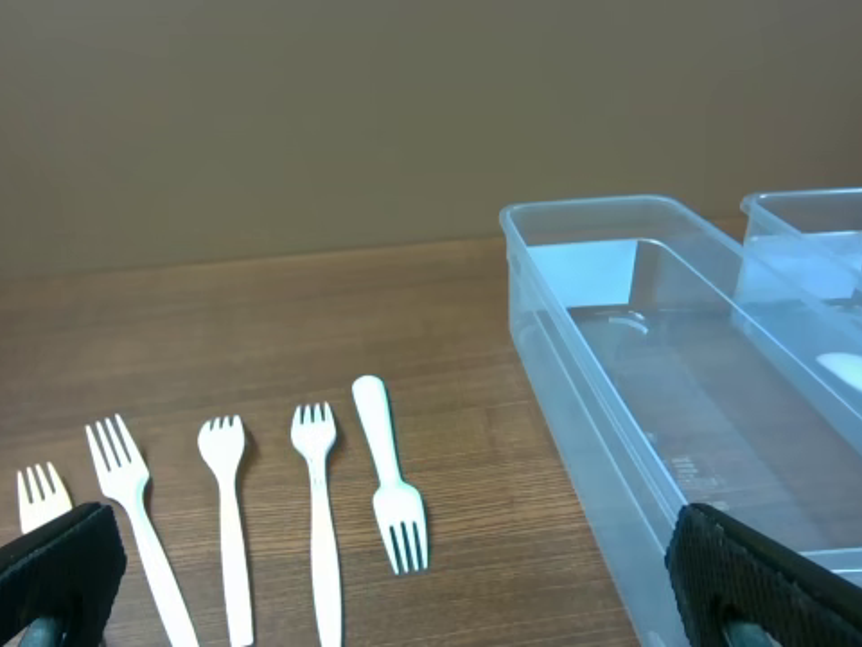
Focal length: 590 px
<question>How close are the fingertips to the white spoon @ (x=859, y=371), distance-wise?
[A] 34.7 cm [B] 62.9 cm [C] 19.2 cm</question>
<answer>A</answer>
<question>How much reach is still needed along the approach axis to get level with the white fork @ (x=121, y=468)?
[A] 75.0 cm [B] 11.2 cm [C] 21.1 cm [D] 39.7 cm</question>
<answer>C</answer>
<question>In which direction and by how much should the end effector translate sideways to align with the white fork @ (x=121, y=468)?
[A] right 17.1 cm [B] left 17.1 cm</question>
<answer>B</answer>
